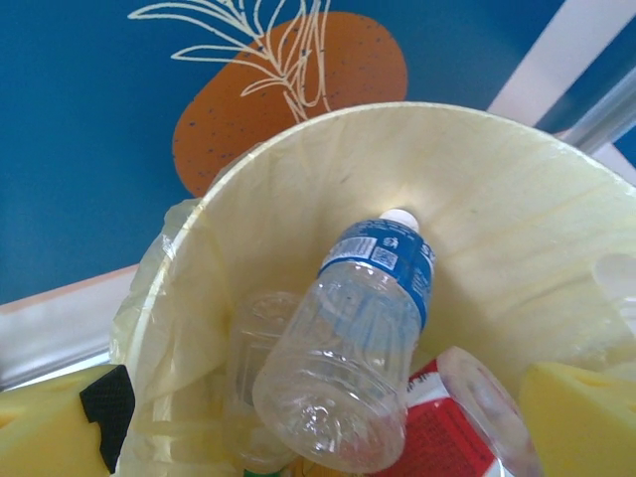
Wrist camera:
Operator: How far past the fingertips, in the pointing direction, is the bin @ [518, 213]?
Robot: roughly 15.3cm
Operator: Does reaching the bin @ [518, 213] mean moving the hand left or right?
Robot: right
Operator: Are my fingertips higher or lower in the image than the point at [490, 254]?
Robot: lower
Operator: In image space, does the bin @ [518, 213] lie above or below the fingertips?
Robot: above
